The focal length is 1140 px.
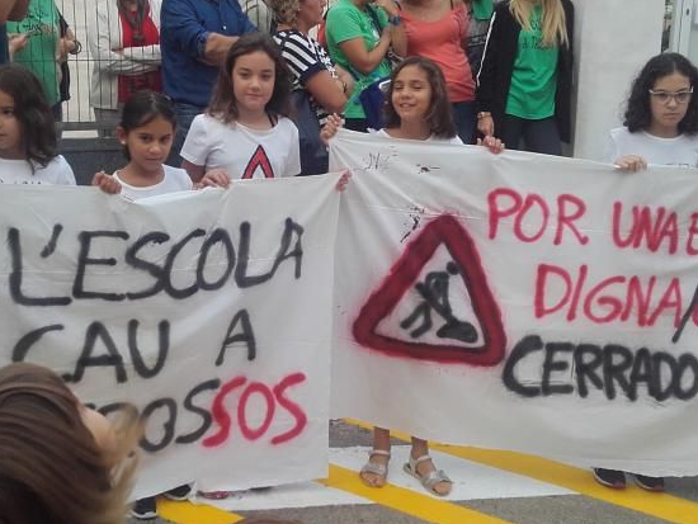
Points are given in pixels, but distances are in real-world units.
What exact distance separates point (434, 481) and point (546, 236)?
102 centimetres

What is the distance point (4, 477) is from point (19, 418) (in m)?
0.09

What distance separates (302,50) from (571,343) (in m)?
1.89

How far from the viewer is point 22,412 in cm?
152

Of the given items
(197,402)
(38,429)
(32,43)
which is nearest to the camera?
(38,429)

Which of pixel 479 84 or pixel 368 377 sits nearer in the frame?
pixel 368 377

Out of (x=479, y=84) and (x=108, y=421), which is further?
(x=479, y=84)

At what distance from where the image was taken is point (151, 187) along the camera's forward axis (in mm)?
4139

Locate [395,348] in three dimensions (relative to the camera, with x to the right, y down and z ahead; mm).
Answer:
(177, 330, 4381)

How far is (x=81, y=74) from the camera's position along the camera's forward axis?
24.2ft

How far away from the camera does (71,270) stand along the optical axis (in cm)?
378

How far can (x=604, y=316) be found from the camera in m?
4.37

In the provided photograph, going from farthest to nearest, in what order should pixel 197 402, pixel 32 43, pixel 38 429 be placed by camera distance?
1. pixel 32 43
2. pixel 197 402
3. pixel 38 429

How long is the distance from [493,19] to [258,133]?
7.36 ft

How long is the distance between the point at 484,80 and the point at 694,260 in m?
2.22

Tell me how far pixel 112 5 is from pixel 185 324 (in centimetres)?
307

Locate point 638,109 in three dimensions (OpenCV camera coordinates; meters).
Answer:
(1.18, -0.62, 4.68)

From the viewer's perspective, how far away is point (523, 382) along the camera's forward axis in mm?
4375

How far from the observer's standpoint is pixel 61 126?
657cm

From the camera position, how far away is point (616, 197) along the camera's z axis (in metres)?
4.34

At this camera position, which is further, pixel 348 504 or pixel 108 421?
pixel 348 504

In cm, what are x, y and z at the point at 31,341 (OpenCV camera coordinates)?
(-105, 27, 374)

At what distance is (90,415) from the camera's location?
1.66 metres
